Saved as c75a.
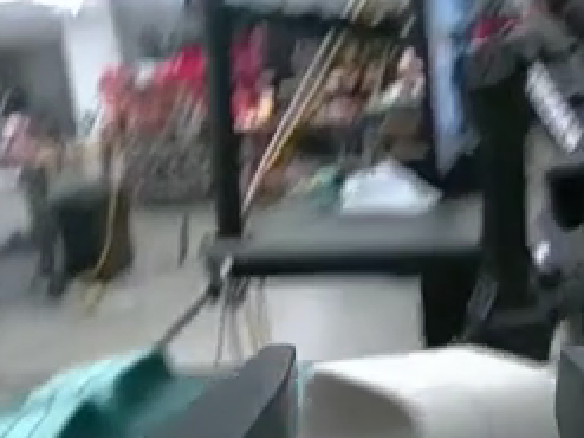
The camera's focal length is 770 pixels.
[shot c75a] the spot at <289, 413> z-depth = 94 mm.
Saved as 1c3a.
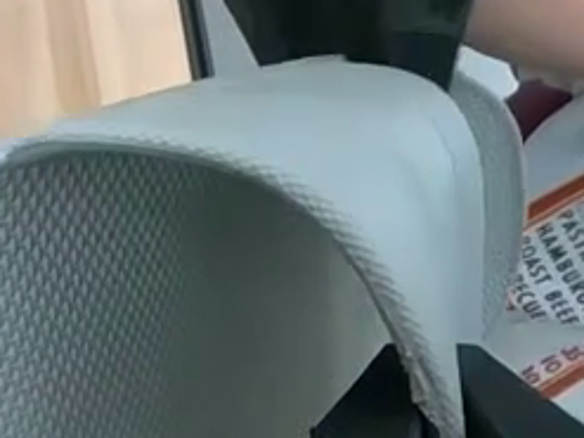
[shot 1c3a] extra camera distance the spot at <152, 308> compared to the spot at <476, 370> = 24 mm.
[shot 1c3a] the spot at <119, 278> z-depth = 112 mm.
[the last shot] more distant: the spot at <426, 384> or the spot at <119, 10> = The spot at <119, 10>.
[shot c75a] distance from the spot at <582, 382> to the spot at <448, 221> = 1079 mm.
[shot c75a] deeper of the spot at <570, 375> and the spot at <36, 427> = The spot at <36, 427>.
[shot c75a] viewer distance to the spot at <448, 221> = 1150 mm.
